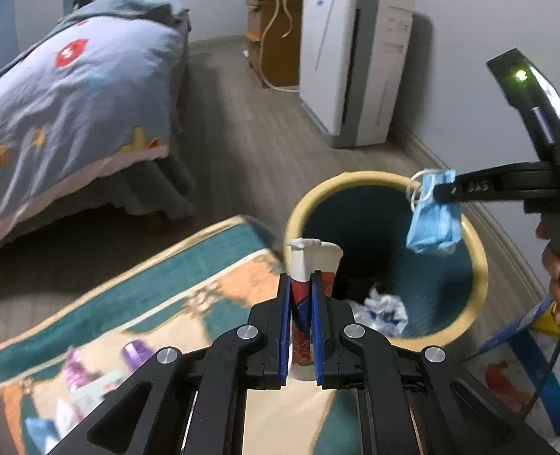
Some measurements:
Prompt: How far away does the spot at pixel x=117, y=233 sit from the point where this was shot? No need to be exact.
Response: 0.64 meters

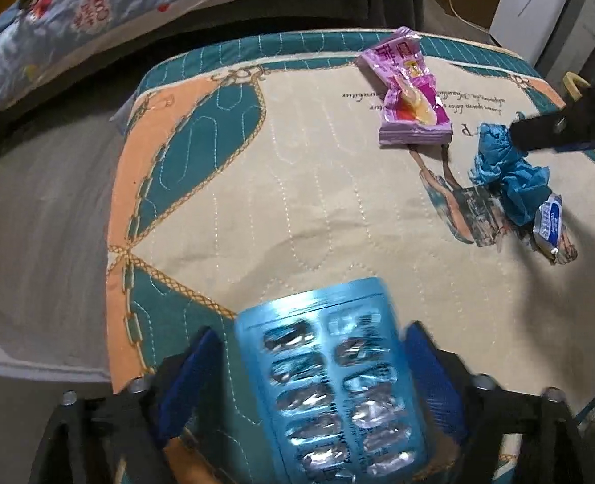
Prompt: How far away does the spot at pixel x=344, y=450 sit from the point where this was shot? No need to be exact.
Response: 0.08 meters

